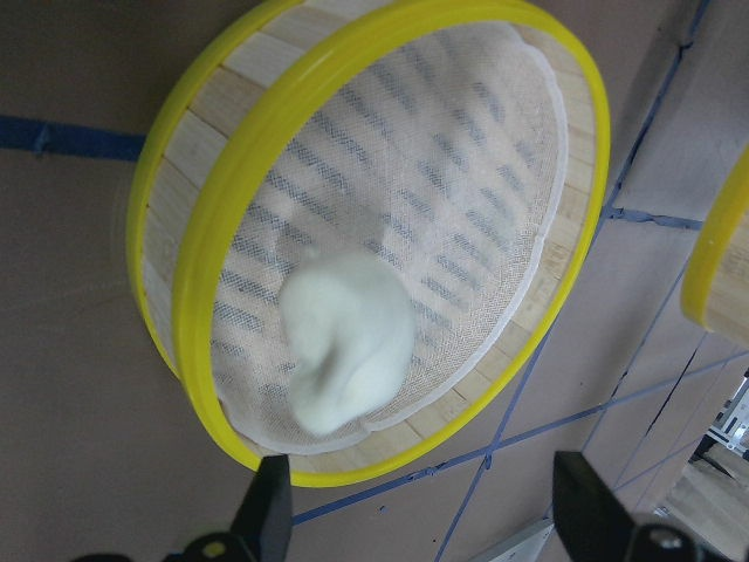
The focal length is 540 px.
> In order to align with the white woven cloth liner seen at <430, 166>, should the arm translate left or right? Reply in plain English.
In the photo, the white woven cloth liner seen at <430, 166> is found to the right of the gripper.
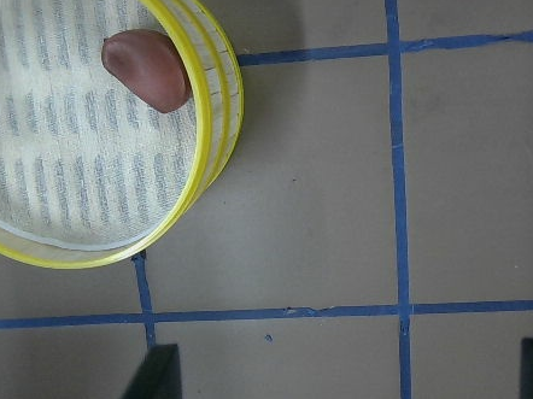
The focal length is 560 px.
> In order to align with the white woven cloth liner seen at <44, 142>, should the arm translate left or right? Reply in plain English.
In the photo, the white woven cloth liner seen at <44, 142> is found to the left of the gripper.
